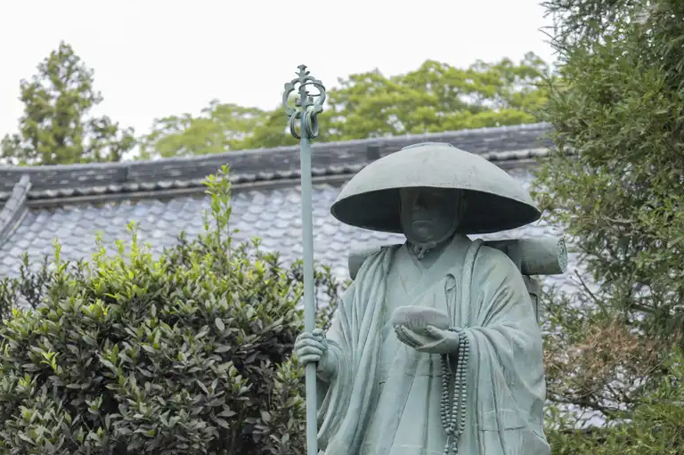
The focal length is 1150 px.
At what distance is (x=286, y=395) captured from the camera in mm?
9346

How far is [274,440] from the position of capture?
30.3 ft

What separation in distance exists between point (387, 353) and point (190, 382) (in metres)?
3.66

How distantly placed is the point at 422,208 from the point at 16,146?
60.9ft

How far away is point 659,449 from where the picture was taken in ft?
25.8

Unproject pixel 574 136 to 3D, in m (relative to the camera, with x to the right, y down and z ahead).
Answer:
(1.92, -0.75, 9.48)

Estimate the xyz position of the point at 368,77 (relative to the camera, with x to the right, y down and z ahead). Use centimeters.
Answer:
(55, -312, 2381)

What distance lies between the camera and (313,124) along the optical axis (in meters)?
6.05

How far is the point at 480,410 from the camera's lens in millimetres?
5437

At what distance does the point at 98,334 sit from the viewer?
9.37 metres

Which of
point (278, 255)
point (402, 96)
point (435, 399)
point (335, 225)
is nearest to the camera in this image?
point (435, 399)

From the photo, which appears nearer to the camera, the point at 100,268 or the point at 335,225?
the point at 100,268

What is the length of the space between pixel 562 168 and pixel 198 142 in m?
18.1

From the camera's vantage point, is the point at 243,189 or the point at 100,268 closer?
the point at 100,268

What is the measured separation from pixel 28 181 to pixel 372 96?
883cm

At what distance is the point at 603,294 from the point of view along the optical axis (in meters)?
9.96

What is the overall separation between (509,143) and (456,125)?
6.82 m

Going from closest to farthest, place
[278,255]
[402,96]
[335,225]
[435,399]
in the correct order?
[435,399]
[278,255]
[335,225]
[402,96]

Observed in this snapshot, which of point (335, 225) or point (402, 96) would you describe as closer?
point (335, 225)

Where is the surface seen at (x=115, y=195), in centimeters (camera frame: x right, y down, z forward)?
(-315, -45, 1597)

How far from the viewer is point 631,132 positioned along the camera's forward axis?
8.67 m

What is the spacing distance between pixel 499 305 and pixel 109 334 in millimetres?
4624

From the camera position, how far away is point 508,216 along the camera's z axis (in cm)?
630
